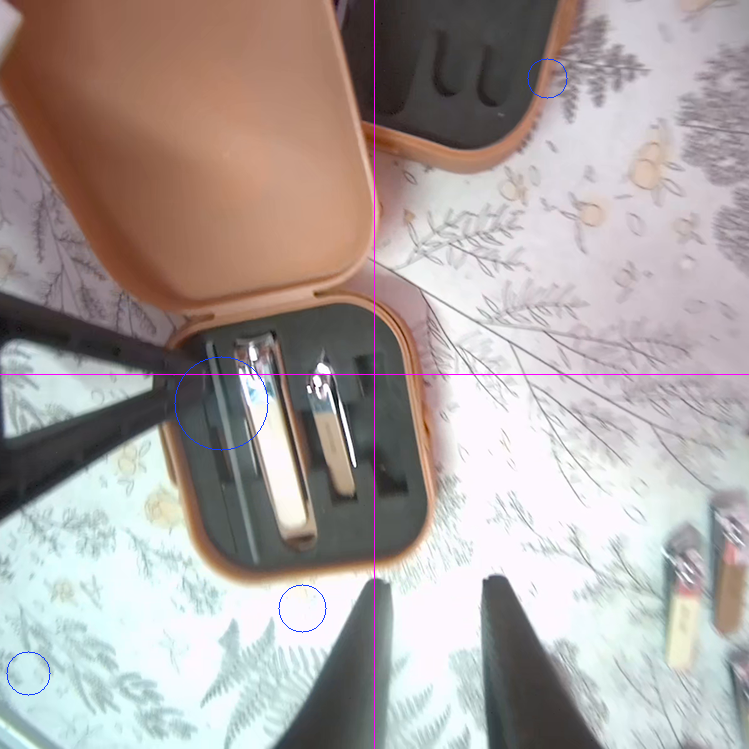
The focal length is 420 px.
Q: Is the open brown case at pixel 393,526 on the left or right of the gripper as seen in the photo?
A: left
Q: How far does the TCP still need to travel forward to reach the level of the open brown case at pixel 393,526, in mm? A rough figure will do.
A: 68
